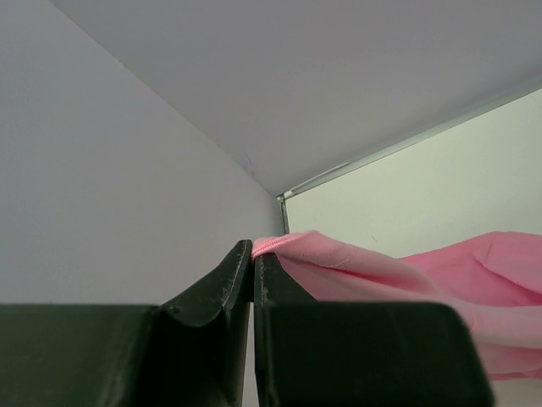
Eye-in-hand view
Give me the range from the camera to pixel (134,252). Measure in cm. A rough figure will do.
44 centimetres.
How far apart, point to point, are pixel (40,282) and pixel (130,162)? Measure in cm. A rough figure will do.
22 centimetres.
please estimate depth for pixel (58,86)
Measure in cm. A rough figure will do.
42 centimetres.
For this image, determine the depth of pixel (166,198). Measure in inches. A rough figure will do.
21 inches.
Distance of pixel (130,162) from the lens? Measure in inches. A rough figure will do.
19 inches.
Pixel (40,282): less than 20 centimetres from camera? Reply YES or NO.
NO.
